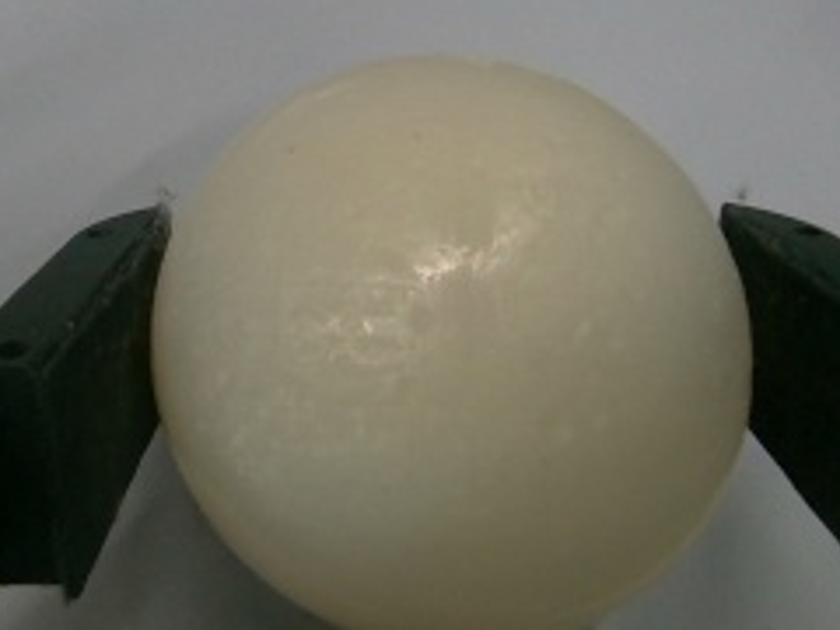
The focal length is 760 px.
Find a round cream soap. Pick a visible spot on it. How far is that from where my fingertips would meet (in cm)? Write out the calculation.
Where the fingertips would meet: pixel (433, 253), depth ≈ 11.2 cm
Round cream soap: pixel (453, 334), depth ≈ 6.7 cm
Ahead = object depth - fingertip depth = 6.7 - 11.2 = -4.5 cm
Right of the fingertips ≈ -0.2 cm
Down from the fingertips ≈ 0.5 cm
Straight-line distance = sqrt(ahead^2 + right^2 + down^2) = sqrt((-4.5)^2 + (-0.2)^2 + 0.5^2) = 4.5 cm
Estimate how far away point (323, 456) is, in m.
0.066
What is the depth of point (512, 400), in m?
0.066
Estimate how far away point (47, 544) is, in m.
0.066
